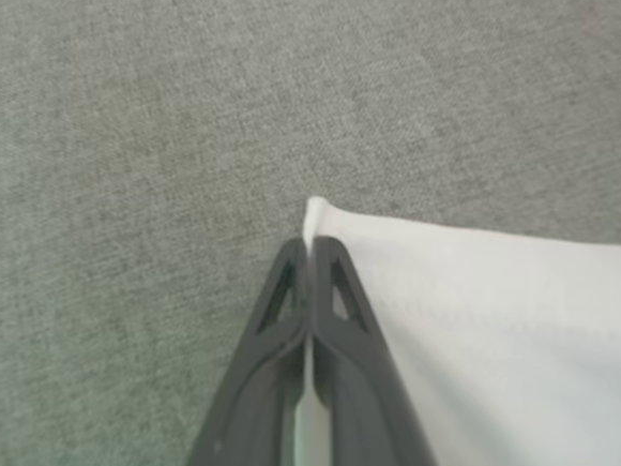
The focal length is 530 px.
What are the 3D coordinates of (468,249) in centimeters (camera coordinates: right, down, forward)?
(3.1, 0.3, 10.3)

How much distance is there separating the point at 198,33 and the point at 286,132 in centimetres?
3.4

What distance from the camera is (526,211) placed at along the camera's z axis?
0.342ft

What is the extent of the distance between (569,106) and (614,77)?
1.5 centimetres

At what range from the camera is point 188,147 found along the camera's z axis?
10.6 centimetres

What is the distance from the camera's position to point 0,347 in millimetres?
90

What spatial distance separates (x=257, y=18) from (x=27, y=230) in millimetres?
69

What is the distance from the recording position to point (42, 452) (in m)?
0.084

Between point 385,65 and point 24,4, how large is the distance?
0.291 ft

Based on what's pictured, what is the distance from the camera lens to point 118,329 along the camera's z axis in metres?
0.092

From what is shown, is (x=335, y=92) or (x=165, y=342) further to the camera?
(x=335, y=92)

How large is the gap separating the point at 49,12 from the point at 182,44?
0.035 meters

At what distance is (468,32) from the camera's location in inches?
4.70

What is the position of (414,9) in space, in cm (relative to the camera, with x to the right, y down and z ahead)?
(2.5, -5.3, 12.2)

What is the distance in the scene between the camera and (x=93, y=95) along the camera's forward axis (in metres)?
0.111

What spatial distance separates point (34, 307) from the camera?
3.66 inches

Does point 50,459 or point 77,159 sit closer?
point 50,459

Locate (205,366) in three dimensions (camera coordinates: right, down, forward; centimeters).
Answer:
(-1.8, 2.4, 9.0)

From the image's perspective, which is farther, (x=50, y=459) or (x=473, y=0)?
(x=473, y=0)

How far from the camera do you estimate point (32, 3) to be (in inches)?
4.85

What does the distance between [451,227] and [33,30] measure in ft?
0.346
